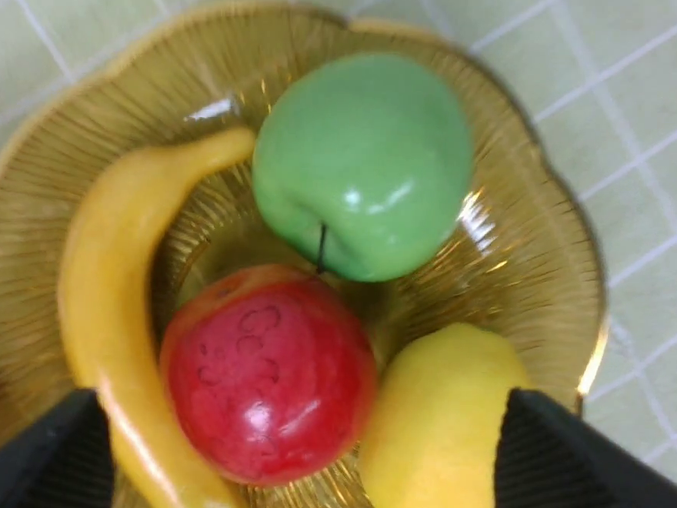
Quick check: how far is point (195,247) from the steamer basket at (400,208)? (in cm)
not in this picture

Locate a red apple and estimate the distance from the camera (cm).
(268,375), 21.8 centimetres

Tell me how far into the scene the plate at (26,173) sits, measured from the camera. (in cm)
around 25.1 centimetres

